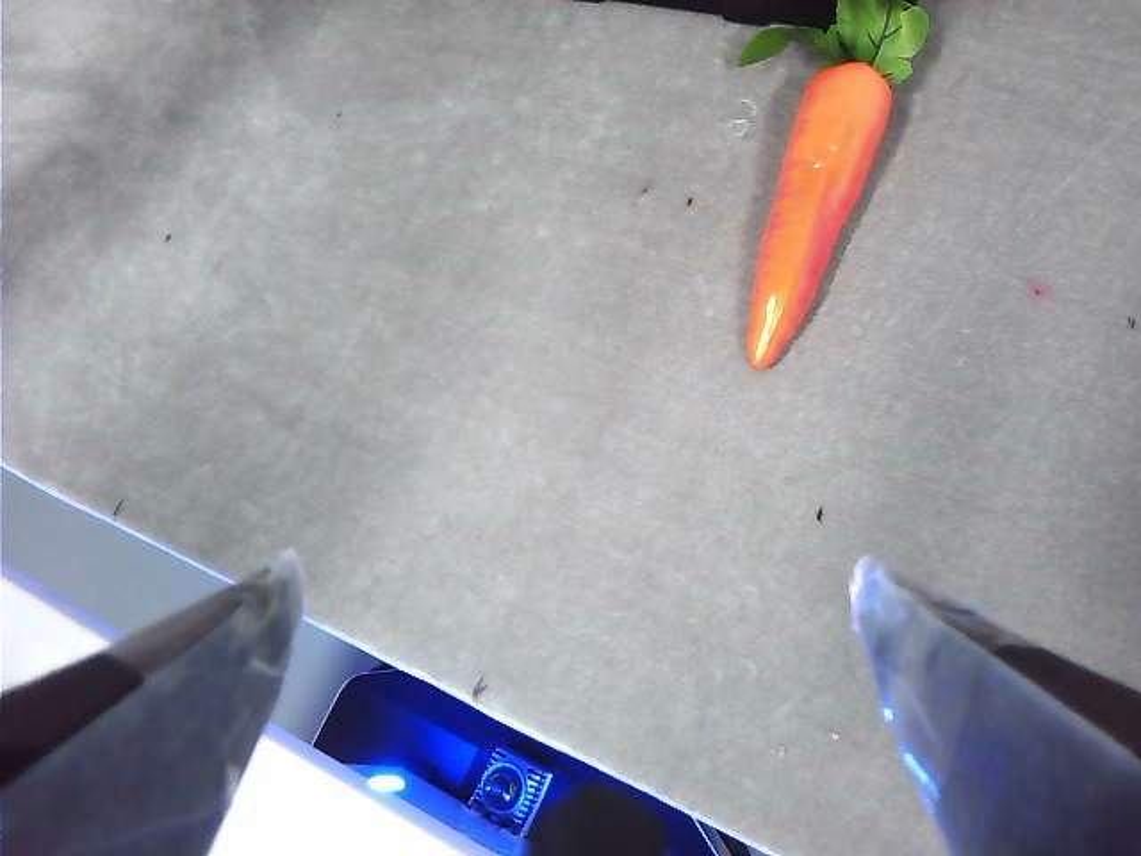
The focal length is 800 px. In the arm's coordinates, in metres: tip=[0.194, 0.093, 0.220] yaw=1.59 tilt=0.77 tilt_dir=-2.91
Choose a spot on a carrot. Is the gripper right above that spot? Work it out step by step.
Carrot: pixel (874, 40)
Spot straight below the gripper: (683, 677)
Gap right in the image ≈ 0.100 m
Gap up in the image ≈ 0.272 m
Image right, in the arm's axes = (cos(yaw), sin(yaw)) = (cos(1.59), sin(1.59)) = (-0.019, 1.000)
Image up, in the arm's axes = (-sin(yaw), cos(yaw)) = (-1.000, -0.019)
Move = gap right * image right + gap up * image up = 0.100 * (-0.019, 1.000) + 0.272 * (-1.000, -0.019) = (-0.274, 0.095) m
New position = tip + move = (0.194, 0.093) + (-0.274, 0.095) = (-0.080, 0.188) m
Length of the move = sqrt((-0.274)^2 + 0.095^2) = 0.290 m
Lined up (within 0.02 m)? 0.290 >= 0.02, so no
